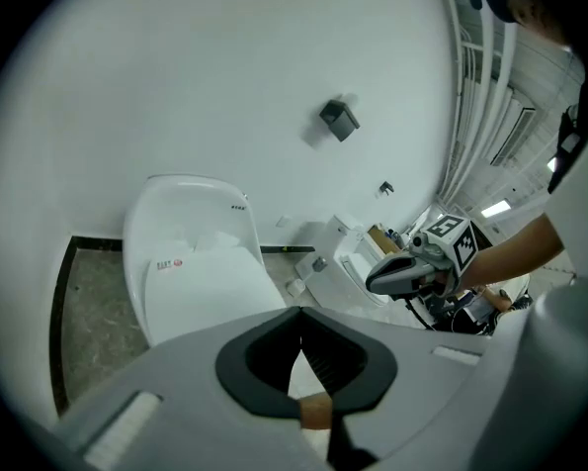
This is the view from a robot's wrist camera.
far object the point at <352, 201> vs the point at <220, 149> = the point at <352, 201>
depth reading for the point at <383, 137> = 882 mm
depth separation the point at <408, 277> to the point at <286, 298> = 836 mm
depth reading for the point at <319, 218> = 1265 mm
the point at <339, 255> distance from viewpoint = 1069 mm
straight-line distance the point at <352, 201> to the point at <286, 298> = 1030 mm
